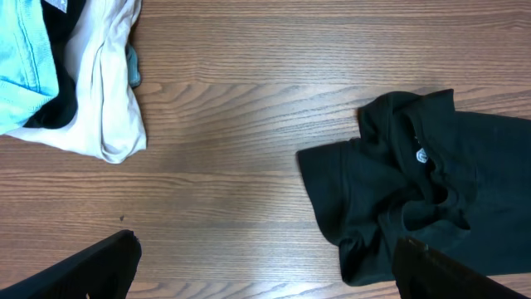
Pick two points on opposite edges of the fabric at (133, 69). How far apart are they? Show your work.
Physical size: about 5.4 cm
Opposite edges: (132, 46), (135, 86)
Size in pixels = sqrt((135 - 132)^2 + (86 - 46)^2) = 40 px
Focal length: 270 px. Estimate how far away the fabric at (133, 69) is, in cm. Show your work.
Distance from the camera = focal length * physical size / size in pixels = 270 * 5.4 / 40 = 36.5 cm
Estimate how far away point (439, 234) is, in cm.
35.9
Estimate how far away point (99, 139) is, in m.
0.334
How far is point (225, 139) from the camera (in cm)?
37.4
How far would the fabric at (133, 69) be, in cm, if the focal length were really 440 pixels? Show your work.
Distance from the camera = focal length * physical size / size in pixels = 440 * 5.4 / 40 = 59.4 cm
